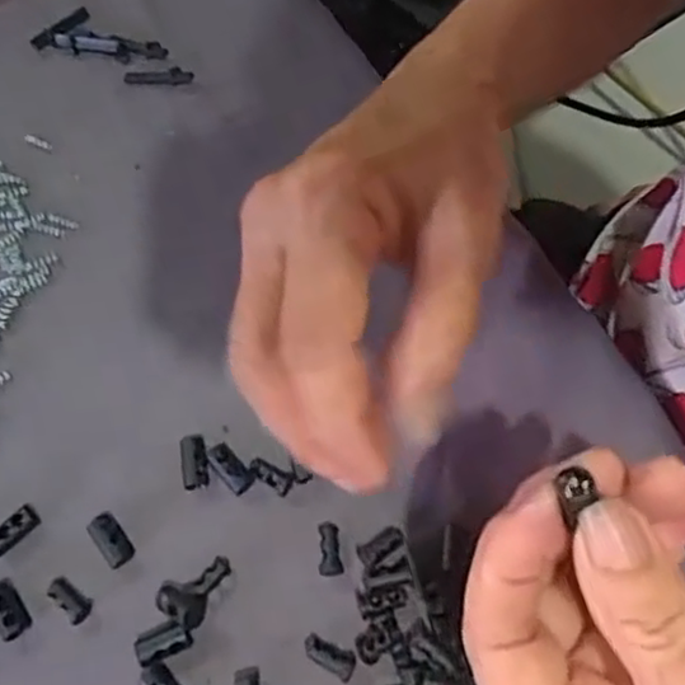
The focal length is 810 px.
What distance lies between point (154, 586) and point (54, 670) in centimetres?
4.2

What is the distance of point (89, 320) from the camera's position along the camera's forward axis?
12.90 inches

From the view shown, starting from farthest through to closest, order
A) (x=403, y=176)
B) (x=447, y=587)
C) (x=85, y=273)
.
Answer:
1. (x=85, y=273)
2. (x=447, y=587)
3. (x=403, y=176)

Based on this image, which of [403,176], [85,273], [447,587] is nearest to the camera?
[403,176]

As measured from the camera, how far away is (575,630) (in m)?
0.23

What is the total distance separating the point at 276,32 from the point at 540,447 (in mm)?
237

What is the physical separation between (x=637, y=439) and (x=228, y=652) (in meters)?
0.16

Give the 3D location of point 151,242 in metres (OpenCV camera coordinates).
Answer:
(-0.083, -0.044, 0.343)

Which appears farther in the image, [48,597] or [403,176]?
[48,597]

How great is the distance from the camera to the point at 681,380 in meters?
0.31

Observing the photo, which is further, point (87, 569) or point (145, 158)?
point (145, 158)

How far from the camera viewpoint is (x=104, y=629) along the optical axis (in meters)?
0.29

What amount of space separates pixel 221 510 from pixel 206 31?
233 mm

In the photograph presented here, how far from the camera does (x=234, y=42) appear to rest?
386mm

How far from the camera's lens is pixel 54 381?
32.0 cm

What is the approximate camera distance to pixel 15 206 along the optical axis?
351 millimetres

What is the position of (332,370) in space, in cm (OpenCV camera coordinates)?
(-0.3, 0.6, 20.5)

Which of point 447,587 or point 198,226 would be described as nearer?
point 447,587

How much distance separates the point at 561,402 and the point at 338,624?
0.377 ft

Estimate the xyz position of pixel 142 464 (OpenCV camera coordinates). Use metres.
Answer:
(-0.076, 0.045, 0.306)

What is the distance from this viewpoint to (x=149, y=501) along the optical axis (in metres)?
0.30

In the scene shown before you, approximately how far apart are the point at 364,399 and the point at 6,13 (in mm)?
317

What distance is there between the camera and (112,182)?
1.179ft
